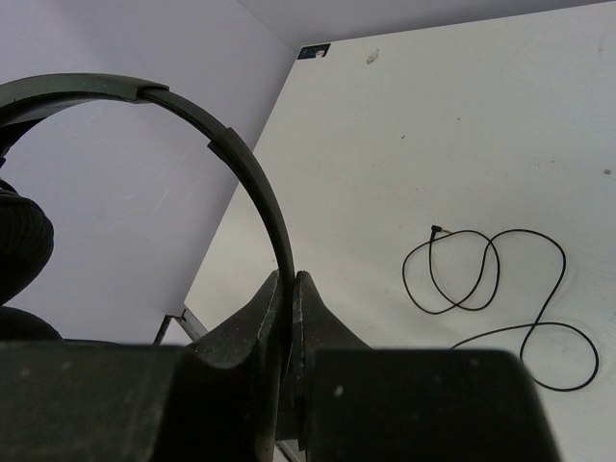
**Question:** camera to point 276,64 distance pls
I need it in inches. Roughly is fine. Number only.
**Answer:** 37

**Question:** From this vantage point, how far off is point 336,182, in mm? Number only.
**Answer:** 689

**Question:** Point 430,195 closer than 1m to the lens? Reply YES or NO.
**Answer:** YES

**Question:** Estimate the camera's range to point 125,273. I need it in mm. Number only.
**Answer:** 855

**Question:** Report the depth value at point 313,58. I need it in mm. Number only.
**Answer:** 876

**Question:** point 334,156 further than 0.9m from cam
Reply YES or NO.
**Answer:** NO

